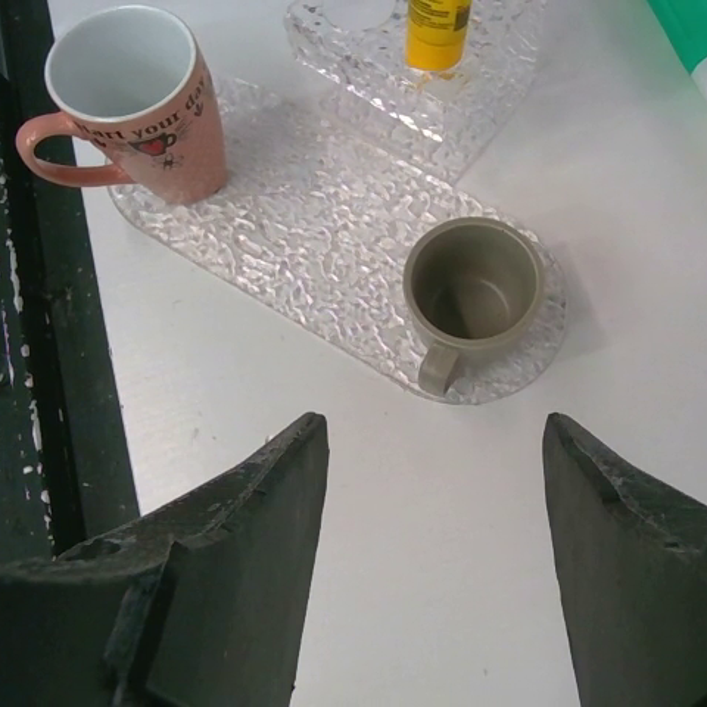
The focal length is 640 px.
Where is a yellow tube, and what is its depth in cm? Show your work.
Location: (444, 52)
Edges: (406, 31), (464, 36)
Apparent size = √((464 - 406)² + (36 - 31)²) = 58 px
Actual size ≈ 2.9 cm
Depth = focal length · actual size / apparent size = 640 · 2.9 / 58 = 32.0 cm
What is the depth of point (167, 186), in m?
0.34
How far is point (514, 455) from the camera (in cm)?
32.3
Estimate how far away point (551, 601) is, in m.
0.30
